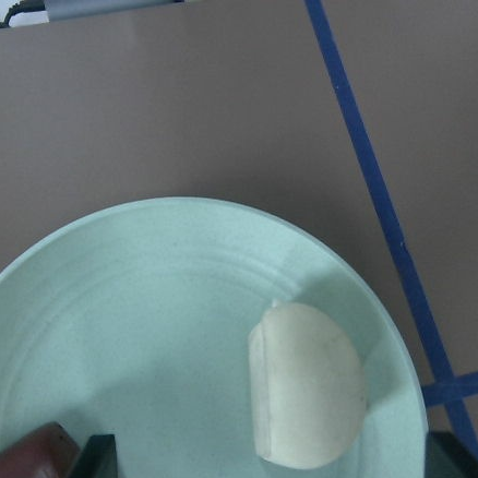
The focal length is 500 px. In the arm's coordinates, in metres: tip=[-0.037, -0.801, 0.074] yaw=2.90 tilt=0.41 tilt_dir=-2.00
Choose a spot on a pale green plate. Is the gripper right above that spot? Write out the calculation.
Pale green plate: pixel (114, 327)
Where the gripper would land: (249, 439)
Offset right in the image ≈ -0.059 m
Offset up in the image ≈ 0.047 m
Image right, in the arm's axes = (cos(yaw), sin(yaw)) = (cos(2.90), sin(2.90)) = (-0.971, 0.239)
Image up, in the arm's axes = (-sin(yaw), cos(yaw)) = (-0.239, -0.971)
Move = offset right * image right + offset up * image up = -0.059 * (-0.971, 0.239) + 0.047 * (-0.239, -0.971) = (0.046, -0.060) m
Goal = tip + move = (-0.037, -0.801) + (0.046, -0.060) = (0.009, -0.861) m
Distance to move = sqrt(0.046^2 + (-0.060)^2) = 0.076 m
Lined up (within 0.02 m)? 0.076 >= 0.02, so no
